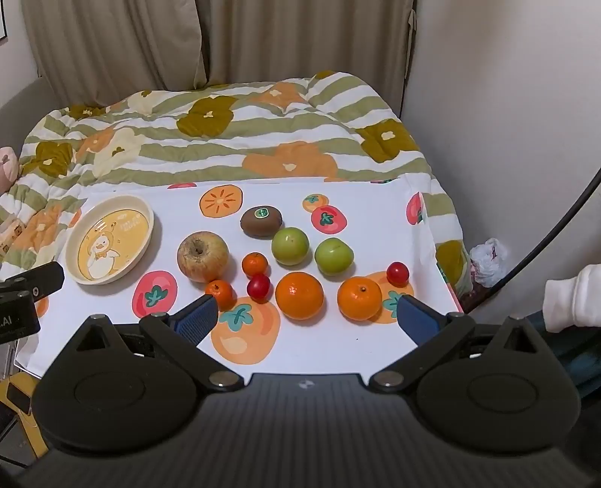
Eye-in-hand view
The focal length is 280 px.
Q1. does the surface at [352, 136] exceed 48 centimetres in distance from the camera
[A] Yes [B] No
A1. [A] Yes

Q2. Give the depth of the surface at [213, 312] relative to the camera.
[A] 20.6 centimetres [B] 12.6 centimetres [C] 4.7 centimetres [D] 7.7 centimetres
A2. [B] 12.6 centimetres

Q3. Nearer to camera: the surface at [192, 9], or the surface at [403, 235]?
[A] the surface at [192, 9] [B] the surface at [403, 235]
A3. [B] the surface at [403, 235]

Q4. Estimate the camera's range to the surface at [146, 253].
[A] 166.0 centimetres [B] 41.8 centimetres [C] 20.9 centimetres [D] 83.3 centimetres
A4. [B] 41.8 centimetres

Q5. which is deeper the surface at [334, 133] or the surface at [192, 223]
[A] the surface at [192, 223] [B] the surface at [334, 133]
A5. [B] the surface at [334, 133]

